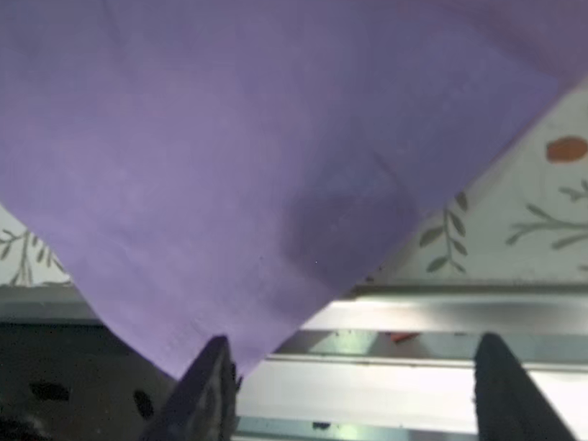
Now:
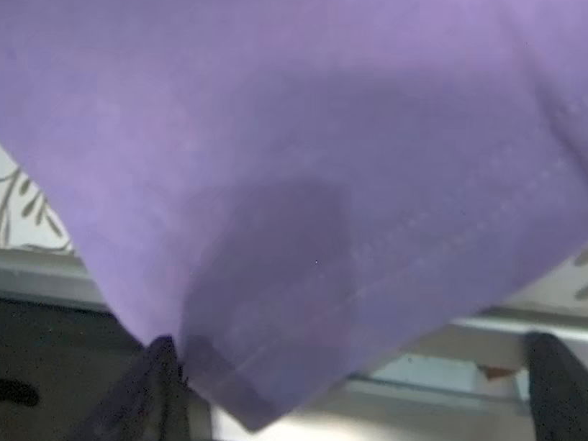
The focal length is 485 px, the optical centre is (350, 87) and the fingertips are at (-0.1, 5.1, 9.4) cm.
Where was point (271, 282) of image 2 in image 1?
[212, 288]
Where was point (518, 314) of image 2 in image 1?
[393, 289]
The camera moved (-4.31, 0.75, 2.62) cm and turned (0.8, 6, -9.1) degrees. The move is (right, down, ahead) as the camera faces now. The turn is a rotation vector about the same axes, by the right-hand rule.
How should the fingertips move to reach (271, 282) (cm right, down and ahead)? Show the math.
In image 1: (212, 288)
Lens distortion: small
Without the rotation = (212, 288) rotated by (-0.8, -6, 9.1) degrees = (122, 275)
Shift in x = 122 - 271 = -149 px
Pixels from centre = 122 - 350 = -228 px
Depth = (focal length * move right - pixels from centre * move ahead) / shift = (485 * (-4.31) - (-228) * 2.62) / (-149) = (-2090.35 - (-597.36)) / (-149) = -1492.99 / (-149) = 10.0 cm
Right of the camera ~ -1.6 cm
Down from the camera ~ 3.8 cm
Offset = (right, down, depth) - fingertips = (-1.6, 3.8, 10.0) - (-0.1, 5.1, 9.4) = (-1.5, -1.3, 0.6) cm
Would closing now pinch that exact spot? maybe
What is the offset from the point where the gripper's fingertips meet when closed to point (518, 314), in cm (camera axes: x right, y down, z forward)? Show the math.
In image 1: (393, 289)
Lens distortion: small
Without the rotation = (393, 289) rotated by (-0.8, -6, 9.1) degrees = (309, 297)
Shift in x = 309 - 518 = -209 px
Pixels from centre = 309 - 350 = -41 px
Depth = (focal length * move right - pixels from centre * move ahead) / shift = (485 * (-4.31) - (-41) * 2.62) / (-209) = (-2090.35 - (-107.42)) / (-209) = -1982.93 / (-209) = 9.5 cm
Right of the camera ~ 3.3 cm
Down from the camera ~ 4.2 cm
Offset = (right, down, depth) - fingertips = (3.3, 4.2, 9.5) - (-0.1, 5.1, 9.4) = (3.4, -0.9, 0.1) cm
Would closing now pinch that exact spot? maybe
